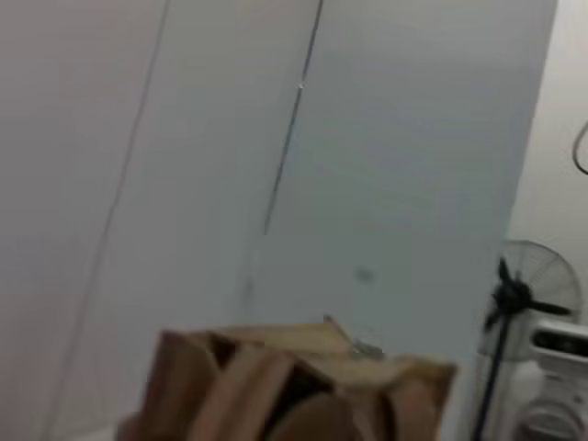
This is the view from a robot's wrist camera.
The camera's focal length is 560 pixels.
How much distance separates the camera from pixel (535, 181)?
~240.8 cm
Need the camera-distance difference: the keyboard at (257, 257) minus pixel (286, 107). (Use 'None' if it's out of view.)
None
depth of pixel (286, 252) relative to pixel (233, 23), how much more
~21.6 cm
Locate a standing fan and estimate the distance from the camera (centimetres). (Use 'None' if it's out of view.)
(514, 302), 247.4 cm
